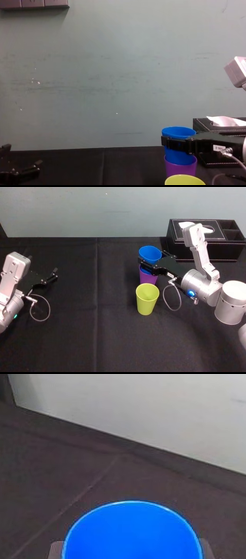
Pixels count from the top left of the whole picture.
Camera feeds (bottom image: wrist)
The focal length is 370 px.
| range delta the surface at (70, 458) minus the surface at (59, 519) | 8.8 centimeters |
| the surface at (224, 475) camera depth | 41.2 centimeters |
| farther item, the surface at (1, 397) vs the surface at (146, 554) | The surface at (1, 397) |
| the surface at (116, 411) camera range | 85.4 centimeters |
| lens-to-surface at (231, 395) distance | 66.6 centimeters |
